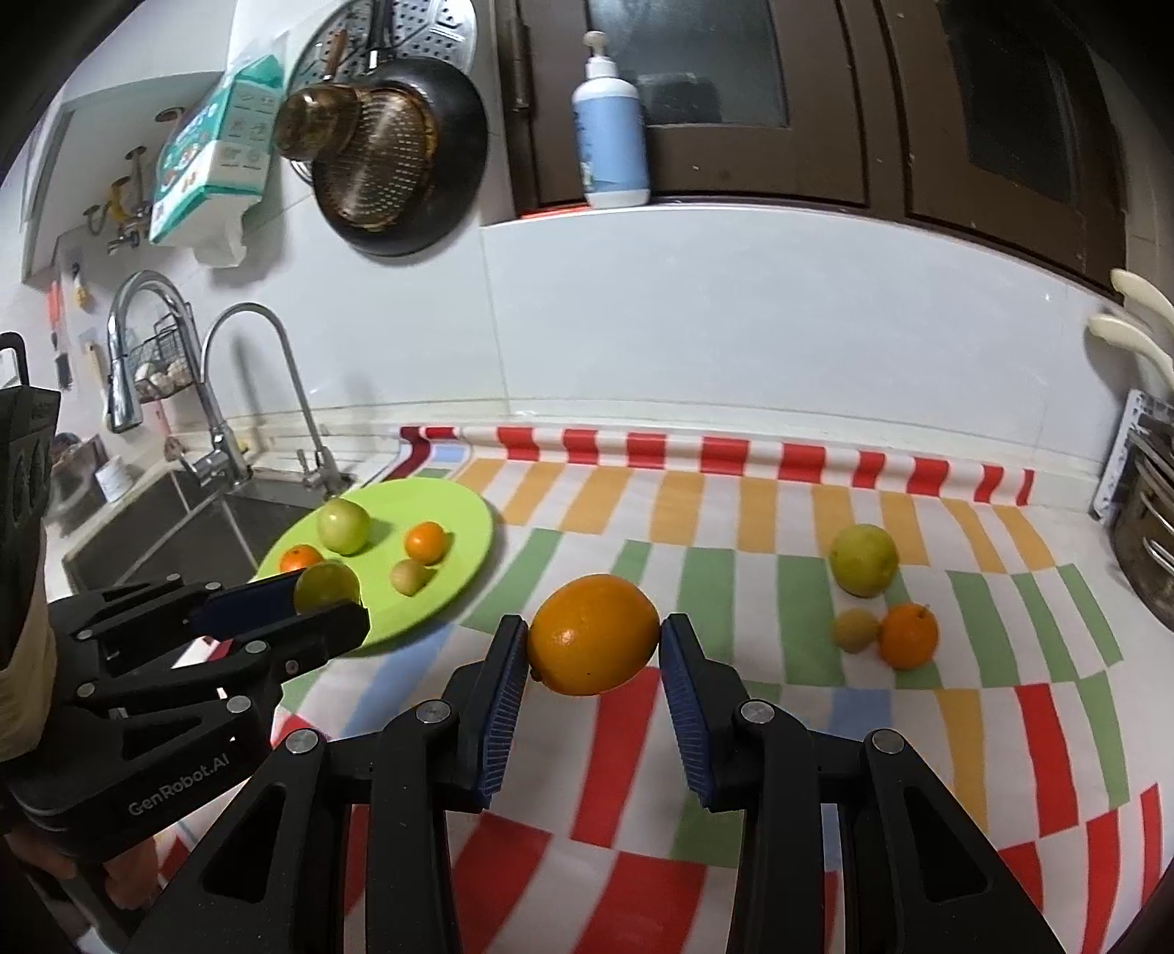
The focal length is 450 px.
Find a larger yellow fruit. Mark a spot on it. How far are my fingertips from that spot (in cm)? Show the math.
Where the fingertips would meet: at (597, 629), depth ≈ 12.9 cm
Larger yellow fruit: at (596, 630), depth ≈ 11.1 cm
Ahead = object depth − fingertip depth = 11.1 − 12.9 = -1.8 cm
Right of the fingertips ≈ 0.0 cm
Down from the fingertips ≈ -0.5 cm
Total distance = √(ahead² + right² + down²) = √((-1.8)² + 0.0² + (-0.5)²) = 1.9 cm
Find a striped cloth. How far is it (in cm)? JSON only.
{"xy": [596, 849], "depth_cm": 16.3}
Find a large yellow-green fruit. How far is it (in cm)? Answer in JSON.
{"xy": [862, 558], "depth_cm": 25.6}
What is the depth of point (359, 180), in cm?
31.4
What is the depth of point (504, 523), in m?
0.386
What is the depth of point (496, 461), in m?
0.484
